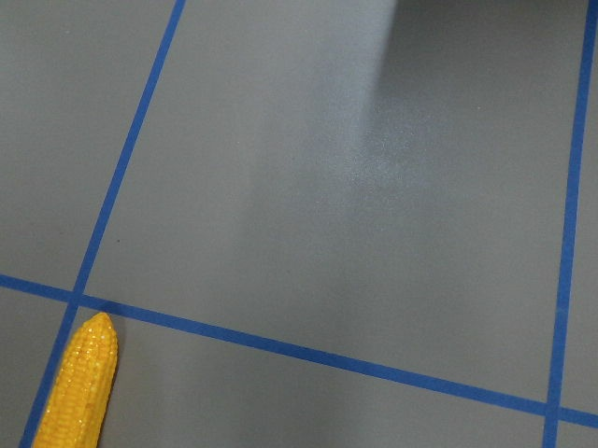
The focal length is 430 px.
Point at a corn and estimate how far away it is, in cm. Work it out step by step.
Pixel: (76, 410)
Edges: (57, 376), (108, 393)
Span in pixels = √((108 − 57)² + (393 − 376)²) = 54 px
Physical span ≈ 4.0 cm
Distance from the camera = focal length × physical span / span in pixels = 430 × 4.0 / 54 = 31.9 cm
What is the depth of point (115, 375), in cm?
35.9
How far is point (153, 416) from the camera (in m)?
0.350
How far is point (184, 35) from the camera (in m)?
0.432
